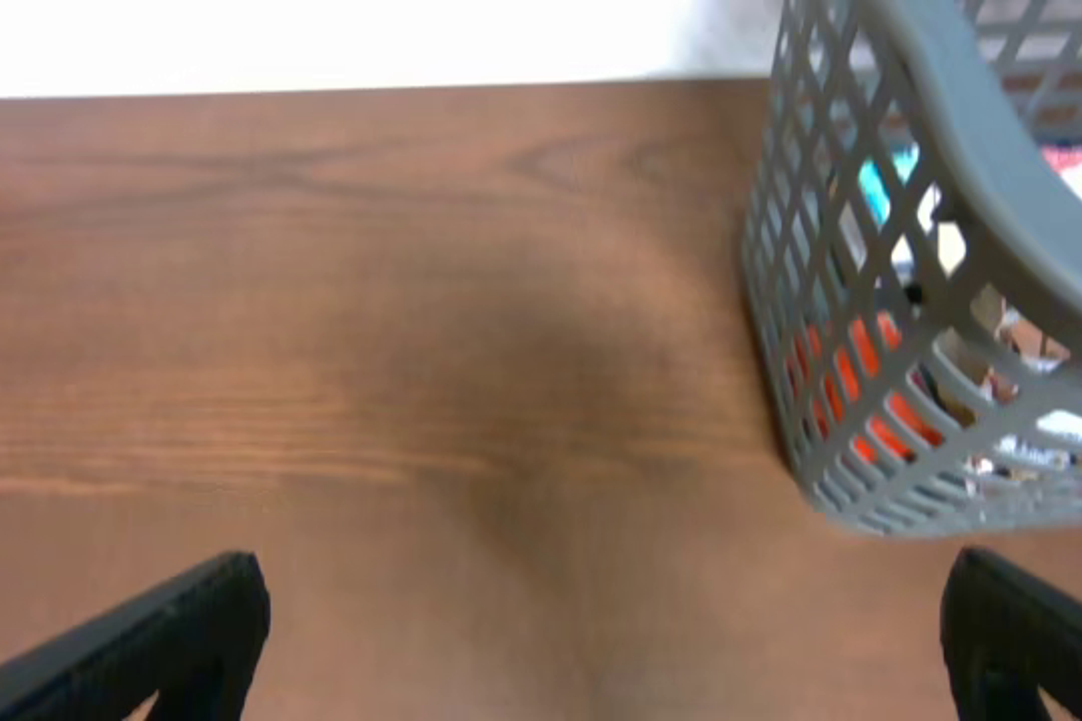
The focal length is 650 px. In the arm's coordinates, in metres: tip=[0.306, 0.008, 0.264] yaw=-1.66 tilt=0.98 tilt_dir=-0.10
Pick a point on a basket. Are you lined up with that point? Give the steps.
Basket: pixel (984, 343)
Going straight down, the gripper lands at: (562, 691)
Offset right in the image ≈ 0.114 m
Offset up in the image ≈ 0.074 m
Image right, in the arm's axes = (cos(yaw), sin(yaw)) = (cos(-1.66), sin(-1.66)) = (-0.089, -0.996)
Image up, in the arm's axes = (-sin(yaw), cos(yaw)) = (0.996, -0.089)
Move = offset right × image right + offset up × image up = 0.114 × (-0.089, -0.996) + 0.074 × (0.996, -0.089) = (0.064, -0.120) m
Target = tip + move = (0.306, 0.008) + (0.064, -0.120) = (0.370, -0.112) m
Distance to move = √(0.064² + (-0.120)²) = 0.136 m
Lined up (within 0.02 m)? 0.136 ≥ 0.02, so no
